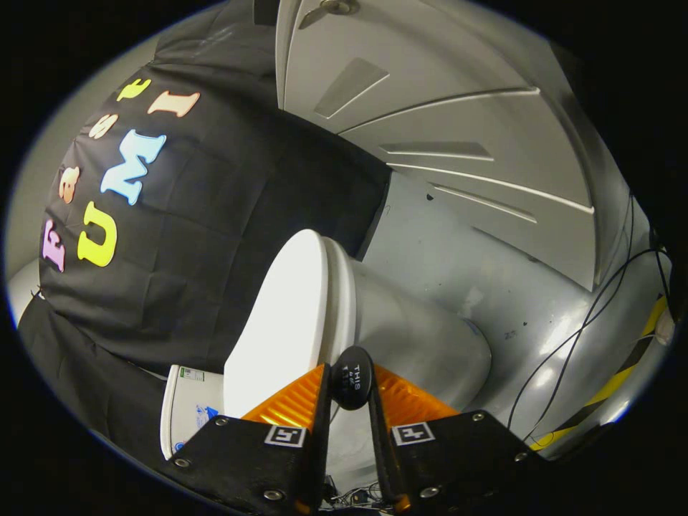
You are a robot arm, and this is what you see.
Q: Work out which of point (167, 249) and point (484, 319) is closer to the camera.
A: point (484, 319)
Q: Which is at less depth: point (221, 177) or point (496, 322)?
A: point (496, 322)
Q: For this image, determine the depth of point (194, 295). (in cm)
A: approx. 86.2 cm
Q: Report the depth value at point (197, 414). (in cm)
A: approx. 30.4 cm
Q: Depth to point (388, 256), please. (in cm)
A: approx. 100.9 cm
